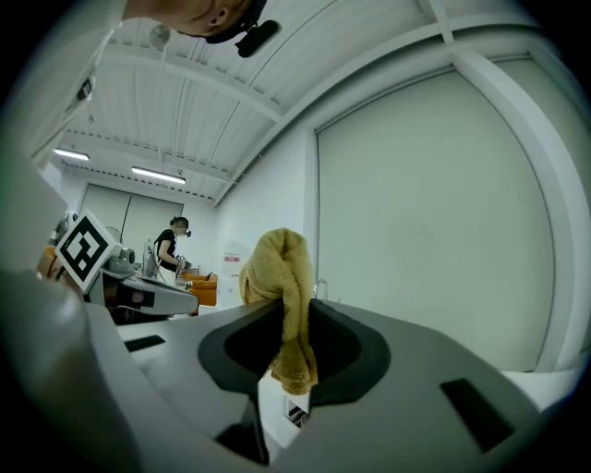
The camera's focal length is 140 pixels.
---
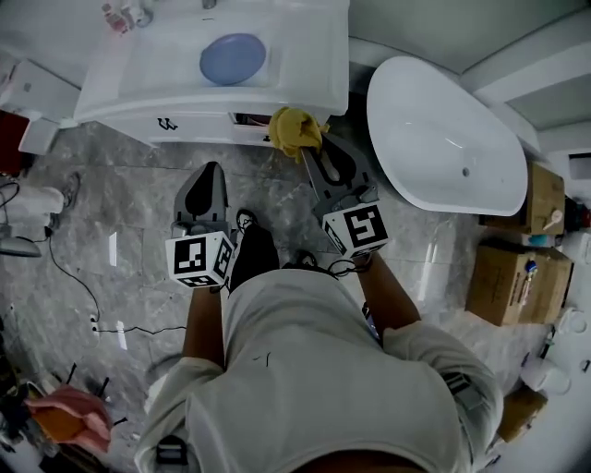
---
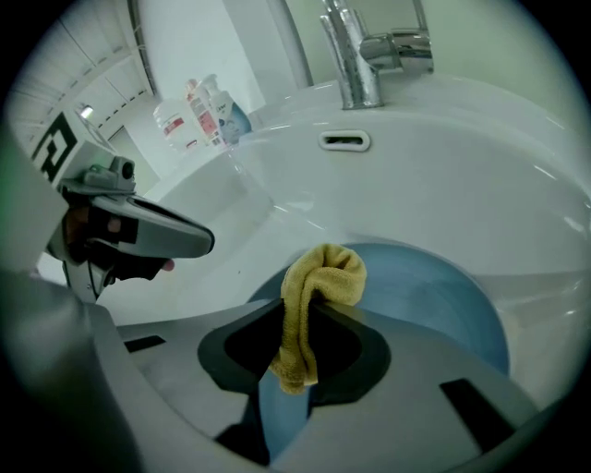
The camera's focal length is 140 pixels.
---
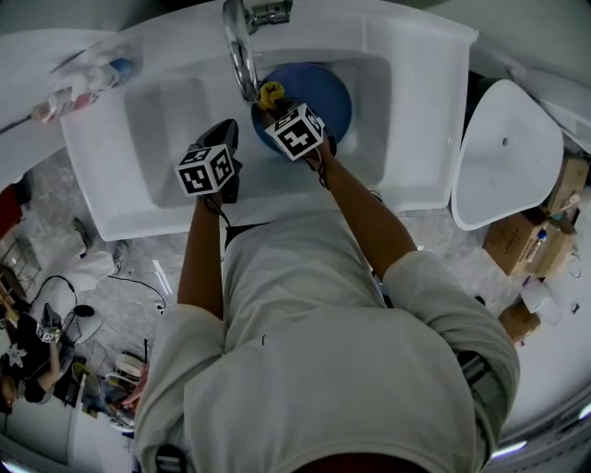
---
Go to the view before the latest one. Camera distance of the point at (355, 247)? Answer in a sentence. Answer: The distance between the camera and the point at (355, 247) comes out to 133 millimeters.
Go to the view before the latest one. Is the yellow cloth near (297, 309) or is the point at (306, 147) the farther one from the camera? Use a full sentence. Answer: Of the pair the yellow cloth near (297, 309) and the point at (306, 147), the one farther out is the point at (306, 147).
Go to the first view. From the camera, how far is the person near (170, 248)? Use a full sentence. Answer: From where the picture was taken, the person near (170, 248) is about 1250 millimeters away.
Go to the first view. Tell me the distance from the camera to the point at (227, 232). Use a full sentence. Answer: The distance between the lens and the point at (227, 232) is 2628 millimeters.
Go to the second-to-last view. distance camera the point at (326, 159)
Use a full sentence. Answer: The z-distance from the camera to the point at (326, 159) is 132 millimeters.
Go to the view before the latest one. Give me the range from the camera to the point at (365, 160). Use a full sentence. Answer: The point at (365, 160) has a depth from the camera of 104 millimeters.
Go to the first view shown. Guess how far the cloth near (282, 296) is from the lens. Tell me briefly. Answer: The cloth near (282, 296) is at a depth of 100 millimeters.
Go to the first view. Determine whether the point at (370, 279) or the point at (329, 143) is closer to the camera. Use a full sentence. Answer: Looking at the point at (370, 279) and the point at (329, 143), what sits nearer the lens is the point at (370, 279).
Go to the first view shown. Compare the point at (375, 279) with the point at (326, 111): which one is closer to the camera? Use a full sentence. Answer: Between the point at (375, 279) and the point at (326, 111), the one closer to the camera is the point at (375, 279).
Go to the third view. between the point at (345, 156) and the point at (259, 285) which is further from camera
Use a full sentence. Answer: Out of the point at (345, 156) and the point at (259, 285), the one further from the camera is the point at (259, 285).
